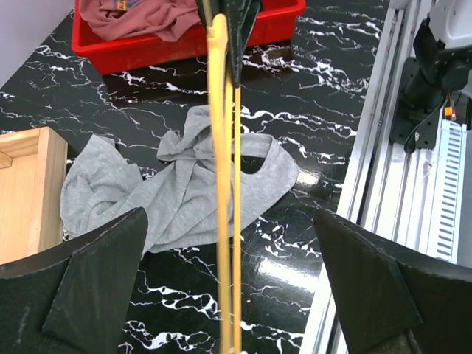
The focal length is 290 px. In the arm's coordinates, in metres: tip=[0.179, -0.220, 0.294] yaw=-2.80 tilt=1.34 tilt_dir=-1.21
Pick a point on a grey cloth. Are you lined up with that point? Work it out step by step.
Grey cloth: pixel (181, 192)
Going straight down, the gripper lands at: (247, 285)
Gap right in the image: about -0.099 m
Gap up in the image: about 0.130 m
Image right, in the arm's axes = (cos(yaw), sin(yaw)) = (cos(-2.80), sin(-2.80)) = (-0.942, -0.335)
Image up, in the arm's axes = (-sin(yaw), cos(yaw)) = (0.335, -0.942)
Move = gap right * image right + gap up * image up = -0.099 * (-0.942, -0.335) + 0.130 * (0.335, -0.942) = (0.137, -0.089) m
New position = tip + move = (0.179, -0.220) + (0.137, -0.089) = (0.316, -0.309) m
Length of the move = sqrt(0.137^2 + (-0.089)^2) = 0.163 m
Lined up (within 0.02 m)? 0.163 >= 0.02, so no
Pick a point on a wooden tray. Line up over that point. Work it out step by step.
Wooden tray: pixel (35, 206)
Going straight down, the gripper lands at: (247, 285)
Gap right in the image: about -0.307 m
Gap up in the image: about 0.101 m
Image right, in the arm's axes = (cos(yaw), sin(yaw)) = (cos(-2.80), sin(-2.80)) = (-0.942, -0.335)
Image up, in the arm's axes = (-sin(yaw), cos(yaw)) = (0.335, -0.942)
Move = gap right * image right + gap up * image up = -0.307 * (-0.942, -0.335) + 0.101 * (0.335, -0.942) = (0.323, 0.008) m
New position = tip + move = (0.179, -0.220) + (0.323, 0.008) = (0.502, -0.212) m
Length of the move = sqrt(0.323^2 + 0.008^2) = 0.323 m
Lined up before moving (within 0.02 m)? 0.323 >= 0.02, so no
